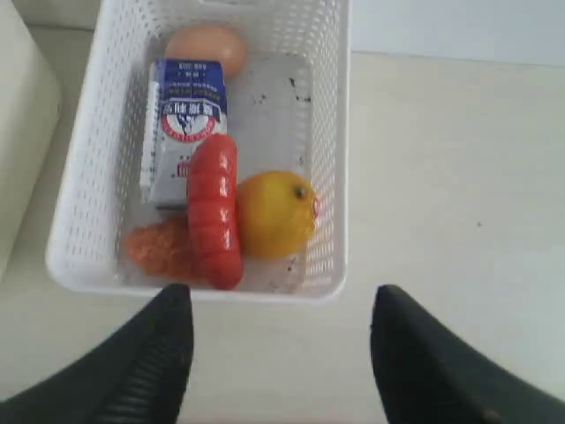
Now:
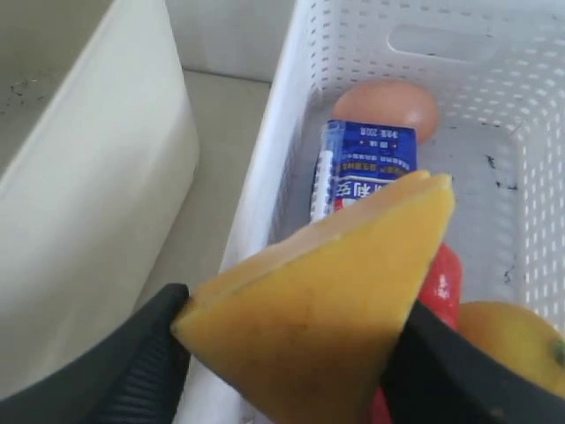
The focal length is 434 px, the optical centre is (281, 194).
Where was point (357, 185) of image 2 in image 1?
[176, 104]
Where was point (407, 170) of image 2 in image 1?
[214, 91]
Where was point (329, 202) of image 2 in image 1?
[158, 119]
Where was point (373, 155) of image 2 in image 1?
[188, 83]
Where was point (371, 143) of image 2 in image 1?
[186, 74]
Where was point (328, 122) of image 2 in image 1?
[155, 60]
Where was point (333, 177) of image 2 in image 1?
[159, 101]
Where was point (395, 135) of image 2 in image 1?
[204, 67]
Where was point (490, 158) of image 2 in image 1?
[292, 79]
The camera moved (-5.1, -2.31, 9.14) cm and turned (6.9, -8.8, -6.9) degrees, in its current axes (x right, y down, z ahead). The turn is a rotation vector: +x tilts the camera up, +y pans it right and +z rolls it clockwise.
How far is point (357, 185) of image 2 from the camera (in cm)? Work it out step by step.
Same point in image 1: (176, 104)
Lens distortion: small
Without the rotation = (176, 104) rotated by (-6.9, 8.8, 6.9) degrees = (254, 151)
Shift in x = 254 - 357 = -103 px
Pixels from centre = 254 - 281 = -27 px
Depth = (focal length × move right - pixels from centre × move ahead) / shift = (434 × (-5.1) - (-27) × 9.14) / (-103) = (-2213.4 - (-246.78)) / (-103) = -1966.62 / (-103) = 19.1 cm
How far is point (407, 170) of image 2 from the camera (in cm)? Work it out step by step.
Same point in image 1: (214, 91)
Lens distortion: small
Without the rotation = (214, 91) rotated by (-6.9, 8.8, 6.9) degrees = (291, 143)
Shift in x = 291 - 407 = -116 px
Pixels from centre = 291 - 281 = 10 px
Depth = (focal length × move right - pixels from centre × move ahead) / shift = (434 × (-5.1) - 10 × 9.14) / (-116) = (-2213.4 - 91.4) / (-116) = -2304.8 / (-116) = 19.9 cm
